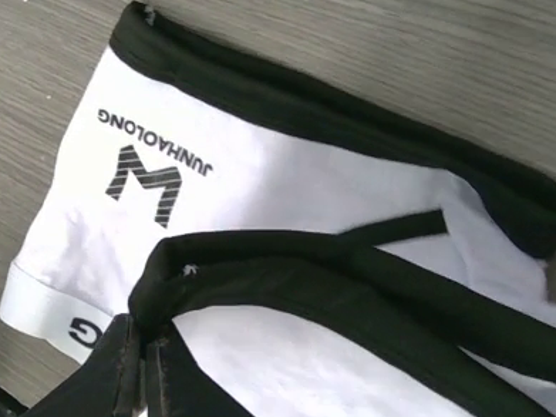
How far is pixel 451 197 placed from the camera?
0.226 meters

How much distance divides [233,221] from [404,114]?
0.077 metres

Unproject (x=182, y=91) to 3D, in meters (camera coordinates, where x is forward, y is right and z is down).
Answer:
(0.253, -0.039, -0.048)

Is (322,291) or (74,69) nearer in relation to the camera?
(322,291)

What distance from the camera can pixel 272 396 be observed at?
0.224 meters

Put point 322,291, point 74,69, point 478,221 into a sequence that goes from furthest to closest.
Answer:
point 74,69, point 478,221, point 322,291

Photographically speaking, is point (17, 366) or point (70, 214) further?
point (17, 366)

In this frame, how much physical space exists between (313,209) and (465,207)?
52mm

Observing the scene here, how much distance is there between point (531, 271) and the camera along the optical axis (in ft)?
0.727

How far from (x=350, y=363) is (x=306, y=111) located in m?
0.093

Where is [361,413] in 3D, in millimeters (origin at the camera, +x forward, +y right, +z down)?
(221, 29, 72)

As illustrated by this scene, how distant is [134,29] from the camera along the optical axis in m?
0.253

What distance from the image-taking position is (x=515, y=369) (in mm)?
197

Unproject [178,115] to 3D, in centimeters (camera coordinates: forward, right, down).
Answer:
(25.6, -4.2, -3.8)

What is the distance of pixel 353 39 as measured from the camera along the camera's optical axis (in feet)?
0.775

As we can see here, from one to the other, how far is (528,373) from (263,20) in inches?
6.00

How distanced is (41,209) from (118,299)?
5.9 cm

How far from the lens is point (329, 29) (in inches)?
9.37

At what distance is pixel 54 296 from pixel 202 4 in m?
0.156

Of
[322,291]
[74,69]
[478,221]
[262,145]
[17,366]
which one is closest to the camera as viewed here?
[322,291]

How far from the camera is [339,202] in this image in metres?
0.238

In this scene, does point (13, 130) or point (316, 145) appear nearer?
point (316, 145)

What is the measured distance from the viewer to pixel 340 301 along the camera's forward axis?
0.191m
